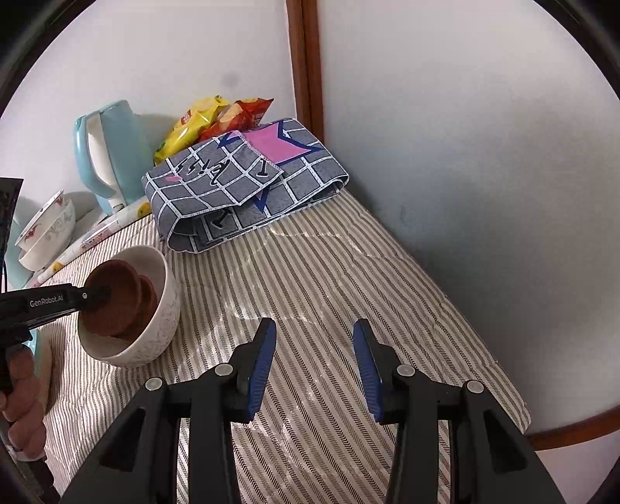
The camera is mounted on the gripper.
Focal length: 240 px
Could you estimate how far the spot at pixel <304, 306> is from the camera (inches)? ~8.6 in
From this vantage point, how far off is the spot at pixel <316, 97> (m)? ~0.463 m
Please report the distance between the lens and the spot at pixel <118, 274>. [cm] ~16.9 cm
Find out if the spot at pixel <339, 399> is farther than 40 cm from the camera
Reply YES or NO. NO
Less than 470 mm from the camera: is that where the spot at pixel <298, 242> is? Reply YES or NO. YES
